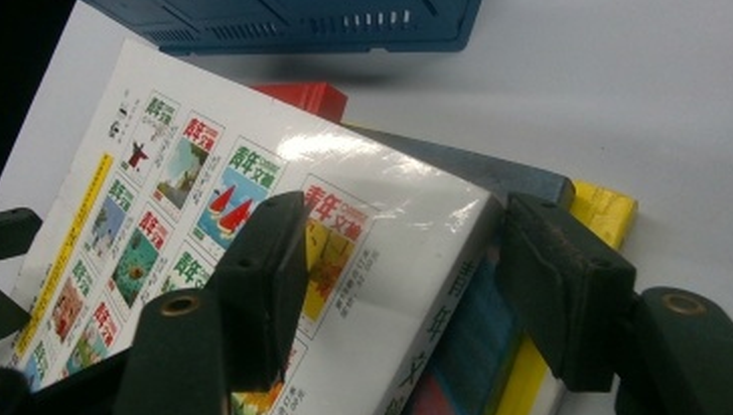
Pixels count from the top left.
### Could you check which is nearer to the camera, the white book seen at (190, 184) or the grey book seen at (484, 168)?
grey book

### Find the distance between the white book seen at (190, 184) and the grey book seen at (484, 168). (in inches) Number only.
3.6

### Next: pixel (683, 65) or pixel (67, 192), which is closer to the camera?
pixel (683, 65)

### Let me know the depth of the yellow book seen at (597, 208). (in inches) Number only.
4.7

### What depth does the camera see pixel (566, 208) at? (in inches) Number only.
4.6

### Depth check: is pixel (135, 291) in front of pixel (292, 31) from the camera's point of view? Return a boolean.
True

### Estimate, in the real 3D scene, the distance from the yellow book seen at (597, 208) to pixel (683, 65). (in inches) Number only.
2.2

